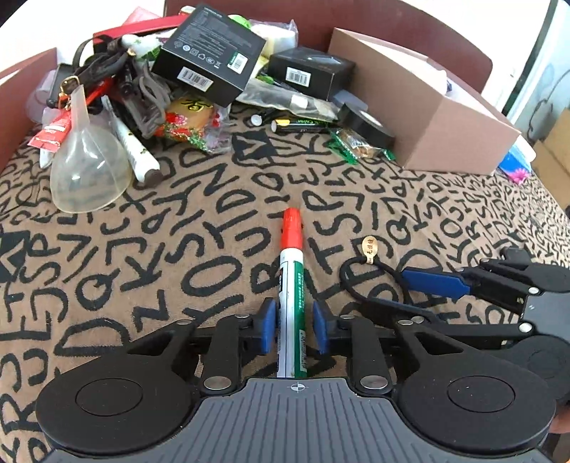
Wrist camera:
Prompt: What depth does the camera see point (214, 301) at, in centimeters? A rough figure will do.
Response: 16 centimeters.

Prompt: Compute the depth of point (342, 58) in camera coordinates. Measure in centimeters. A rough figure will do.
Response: 35 centimeters.

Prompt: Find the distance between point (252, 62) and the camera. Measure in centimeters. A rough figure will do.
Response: 25 centimeters.

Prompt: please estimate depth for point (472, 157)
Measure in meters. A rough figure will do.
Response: 0.35 meters.

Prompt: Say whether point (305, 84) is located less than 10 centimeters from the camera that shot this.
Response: No.

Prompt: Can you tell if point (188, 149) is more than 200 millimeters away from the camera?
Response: Yes.

